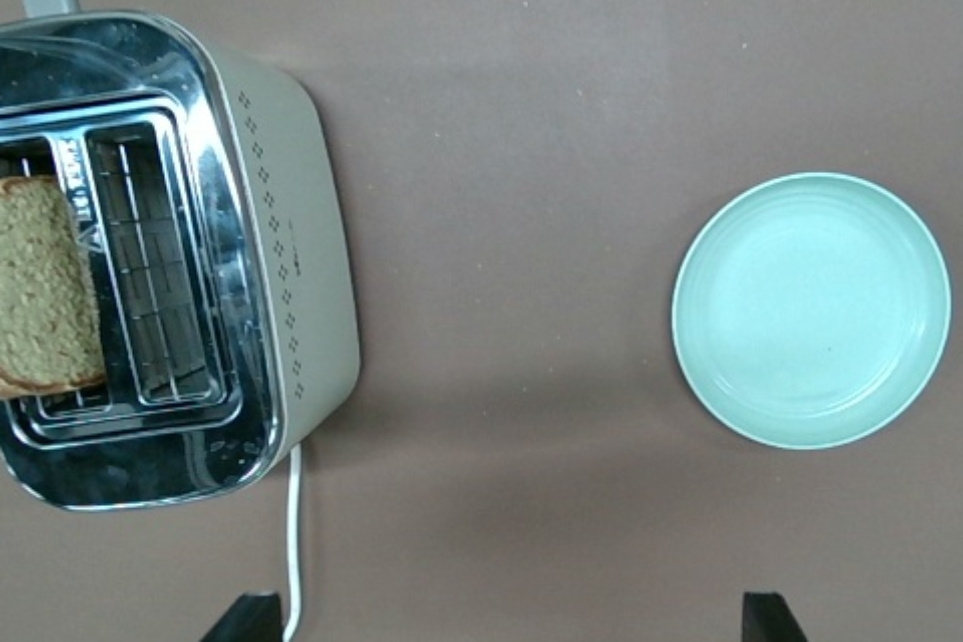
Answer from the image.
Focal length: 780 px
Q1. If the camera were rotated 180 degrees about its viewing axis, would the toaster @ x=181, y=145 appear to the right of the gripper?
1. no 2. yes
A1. 2

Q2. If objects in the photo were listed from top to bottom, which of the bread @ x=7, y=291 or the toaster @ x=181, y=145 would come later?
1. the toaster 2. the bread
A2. 2

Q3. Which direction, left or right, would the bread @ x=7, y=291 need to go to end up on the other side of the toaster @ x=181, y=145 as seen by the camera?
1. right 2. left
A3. 1

